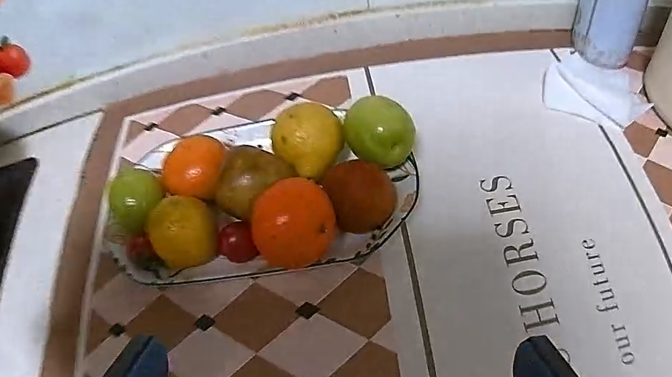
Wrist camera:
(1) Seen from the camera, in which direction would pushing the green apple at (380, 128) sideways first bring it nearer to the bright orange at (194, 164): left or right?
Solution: Left
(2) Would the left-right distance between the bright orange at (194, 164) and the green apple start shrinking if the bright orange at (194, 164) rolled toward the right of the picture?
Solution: Yes
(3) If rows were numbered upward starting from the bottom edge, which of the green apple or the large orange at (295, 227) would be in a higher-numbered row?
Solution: The green apple
